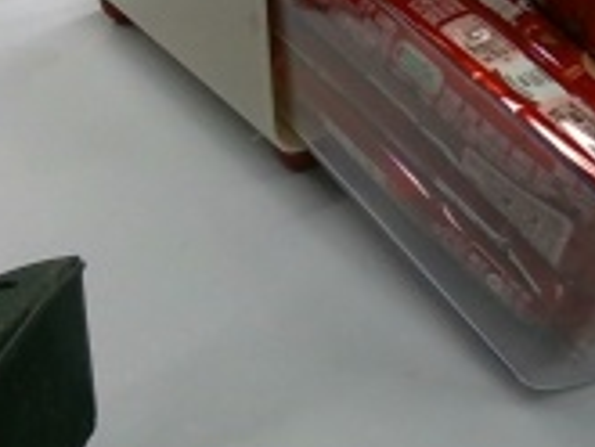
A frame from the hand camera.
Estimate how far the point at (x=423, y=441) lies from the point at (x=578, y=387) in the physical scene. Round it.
roughly 4 centimetres
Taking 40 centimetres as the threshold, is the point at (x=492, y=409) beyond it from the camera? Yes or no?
No
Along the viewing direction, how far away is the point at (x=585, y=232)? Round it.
Approximately 13 centimetres.
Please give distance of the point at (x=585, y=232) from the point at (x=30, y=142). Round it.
18 centimetres or so.
